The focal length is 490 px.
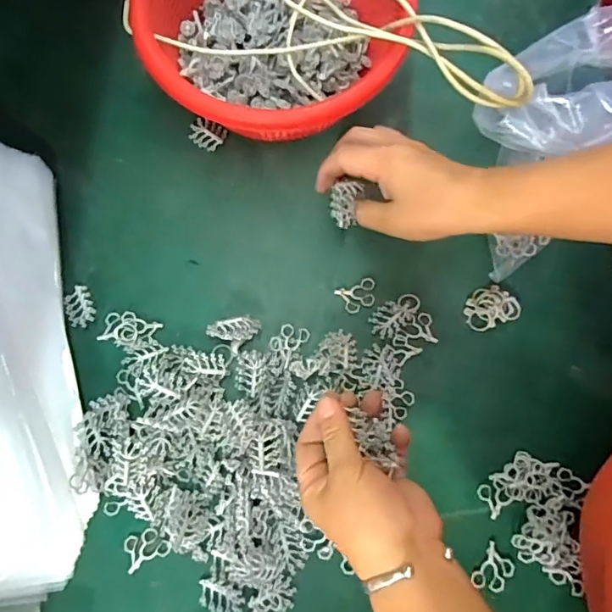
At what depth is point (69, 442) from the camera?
1.269ft

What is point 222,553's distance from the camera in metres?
0.378

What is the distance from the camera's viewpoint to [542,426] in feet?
1.341

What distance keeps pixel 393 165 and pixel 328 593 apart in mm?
323

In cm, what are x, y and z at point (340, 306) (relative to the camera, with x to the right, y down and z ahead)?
(3.0, 0.0, 42.8)

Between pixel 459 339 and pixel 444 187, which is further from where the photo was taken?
pixel 459 339

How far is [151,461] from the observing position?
385 mm

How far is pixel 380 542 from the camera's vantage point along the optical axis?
0.276 m

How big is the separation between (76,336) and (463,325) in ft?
1.087

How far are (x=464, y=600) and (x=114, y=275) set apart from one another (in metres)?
0.354

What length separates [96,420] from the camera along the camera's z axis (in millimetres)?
391

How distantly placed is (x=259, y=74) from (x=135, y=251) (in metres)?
0.195

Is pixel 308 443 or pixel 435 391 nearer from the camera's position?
pixel 308 443

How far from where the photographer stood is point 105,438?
15.48 inches

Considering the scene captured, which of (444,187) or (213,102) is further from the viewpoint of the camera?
(213,102)

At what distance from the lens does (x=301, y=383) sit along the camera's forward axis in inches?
16.06

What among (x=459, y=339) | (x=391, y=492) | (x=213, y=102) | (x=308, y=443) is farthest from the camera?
(x=459, y=339)

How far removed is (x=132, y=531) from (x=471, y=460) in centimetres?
27.7

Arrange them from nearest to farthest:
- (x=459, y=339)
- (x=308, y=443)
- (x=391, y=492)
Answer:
(x=391, y=492)
(x=308, y=443)
(x=459, y=339)

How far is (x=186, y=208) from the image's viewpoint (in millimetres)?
452

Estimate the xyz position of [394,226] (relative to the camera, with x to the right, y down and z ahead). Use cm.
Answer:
(6.5, -5.9, 36.3)

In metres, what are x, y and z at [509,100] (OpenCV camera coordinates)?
(0.137, -0.139, 0.333)

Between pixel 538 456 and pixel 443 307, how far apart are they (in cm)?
14.4
